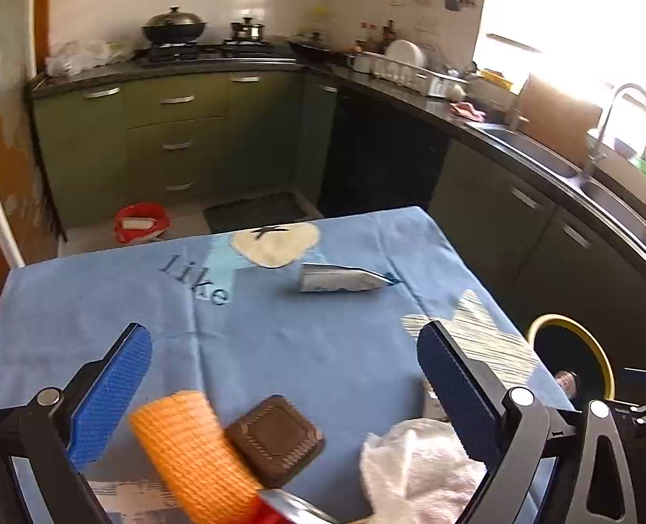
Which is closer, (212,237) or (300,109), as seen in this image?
(212,237)

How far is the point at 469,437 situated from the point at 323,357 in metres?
0.257

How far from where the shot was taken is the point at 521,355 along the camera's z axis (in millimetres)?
366

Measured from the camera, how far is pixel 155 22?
1024 millimetres

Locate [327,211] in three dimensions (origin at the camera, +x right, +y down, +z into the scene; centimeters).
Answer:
(2.3, -25.1, 161.3)

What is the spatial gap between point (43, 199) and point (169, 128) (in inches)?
25.64

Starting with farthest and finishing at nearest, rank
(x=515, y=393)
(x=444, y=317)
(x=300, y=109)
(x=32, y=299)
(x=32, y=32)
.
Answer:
1. (x=300, y=109)
2. (x=32, y=32)
3. (x=444, y=317)
4. (x=32, y=299)
5. (x=515, y=393)

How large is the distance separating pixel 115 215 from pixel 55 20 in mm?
1136

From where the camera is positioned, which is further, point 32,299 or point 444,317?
point 444,317

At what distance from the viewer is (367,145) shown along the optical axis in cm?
124.7

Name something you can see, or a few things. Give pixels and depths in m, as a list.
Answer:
- silver wrapper [340, 279]: 0.388 m
- orange sponge [192, 456]: 0.193 m
- crumpled white tissue [417, 477]: 0.201 m
- brown square biscuit [275, 438]: 0.228 m
- table [79, 313]: 0.277 m

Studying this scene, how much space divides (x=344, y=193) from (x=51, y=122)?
4.333 feet

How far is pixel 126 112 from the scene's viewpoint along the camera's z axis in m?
1.067

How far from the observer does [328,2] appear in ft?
5.384

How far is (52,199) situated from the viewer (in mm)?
1130

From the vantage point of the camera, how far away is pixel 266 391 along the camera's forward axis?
285 millimetres

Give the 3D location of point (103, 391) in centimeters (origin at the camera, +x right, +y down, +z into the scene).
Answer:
(-5.8, 3.7, 7.1)

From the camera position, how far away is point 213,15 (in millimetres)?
1374
